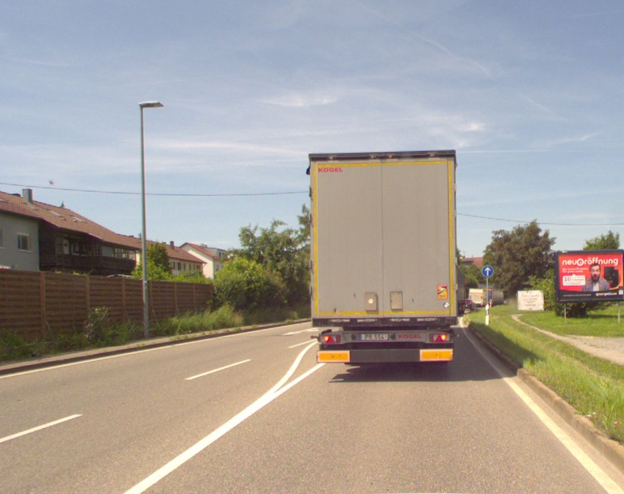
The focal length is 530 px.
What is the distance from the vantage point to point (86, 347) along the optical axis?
53.5 ft

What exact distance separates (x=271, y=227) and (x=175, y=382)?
27.6m

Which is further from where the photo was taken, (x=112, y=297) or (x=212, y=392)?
(x=112, y=297)

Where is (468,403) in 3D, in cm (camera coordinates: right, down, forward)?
(217, 211, 693)

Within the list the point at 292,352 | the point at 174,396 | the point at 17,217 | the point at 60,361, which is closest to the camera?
the point at 174,396

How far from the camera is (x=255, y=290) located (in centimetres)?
2865

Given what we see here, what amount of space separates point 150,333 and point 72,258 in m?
29.4

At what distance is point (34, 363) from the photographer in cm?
1298

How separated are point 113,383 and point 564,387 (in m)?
7.75

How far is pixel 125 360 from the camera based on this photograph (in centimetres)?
1394

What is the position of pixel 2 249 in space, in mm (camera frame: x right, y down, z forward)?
(-20365, 399, 40719)

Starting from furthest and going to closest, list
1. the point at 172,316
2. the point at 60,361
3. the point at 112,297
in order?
the point at 172,316 > the point at 112,297 > the point at 60,361

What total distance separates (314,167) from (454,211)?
2565 mm

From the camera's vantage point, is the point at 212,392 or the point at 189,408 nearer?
the point at 189,408

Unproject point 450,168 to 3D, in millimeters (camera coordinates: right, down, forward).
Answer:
(2450, -1342, 9103)

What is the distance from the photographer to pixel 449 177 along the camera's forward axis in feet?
30.0

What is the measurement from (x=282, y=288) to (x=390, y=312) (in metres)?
24.1

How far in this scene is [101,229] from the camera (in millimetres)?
54212

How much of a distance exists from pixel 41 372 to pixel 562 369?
10.3 m

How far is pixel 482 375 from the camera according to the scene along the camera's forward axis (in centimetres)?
895

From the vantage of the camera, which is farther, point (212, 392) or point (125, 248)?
point (125, 248)

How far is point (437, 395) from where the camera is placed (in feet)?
25.2

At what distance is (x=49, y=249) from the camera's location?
44.1 m
